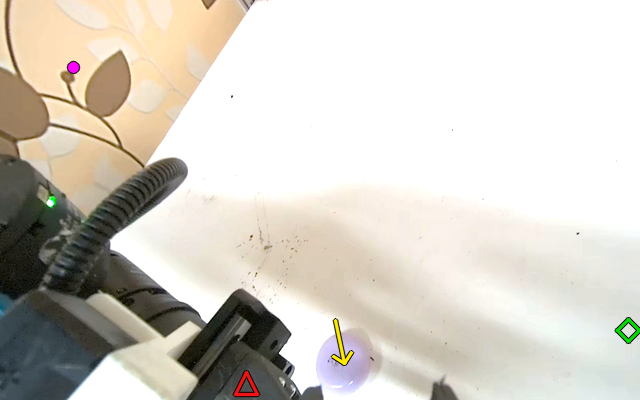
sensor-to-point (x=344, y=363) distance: 11.3 inches
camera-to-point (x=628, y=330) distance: 8.2 inches
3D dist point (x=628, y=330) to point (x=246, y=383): 10.1 inches
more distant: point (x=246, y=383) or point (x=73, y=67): point (x=73, y=67)
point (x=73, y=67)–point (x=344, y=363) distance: 24.3 inches
